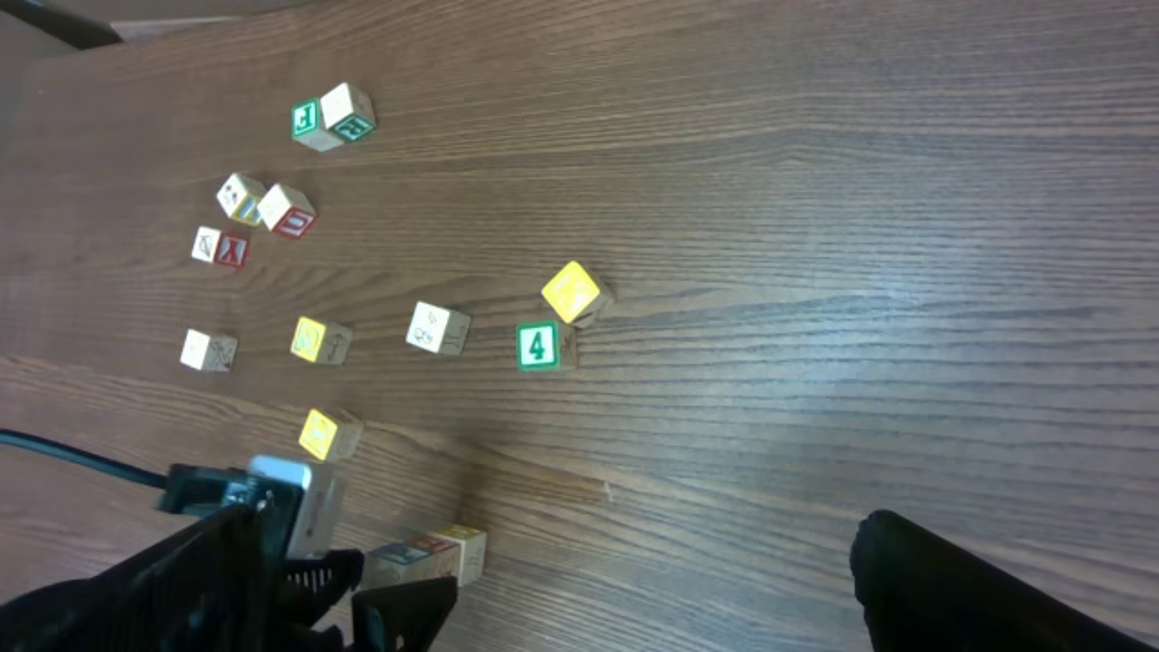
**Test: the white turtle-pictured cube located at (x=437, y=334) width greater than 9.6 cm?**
no

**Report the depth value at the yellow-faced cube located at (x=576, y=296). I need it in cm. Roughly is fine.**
37 cm

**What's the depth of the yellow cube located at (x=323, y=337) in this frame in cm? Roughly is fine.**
45 cm

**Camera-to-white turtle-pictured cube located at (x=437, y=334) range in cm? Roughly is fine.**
41 cm

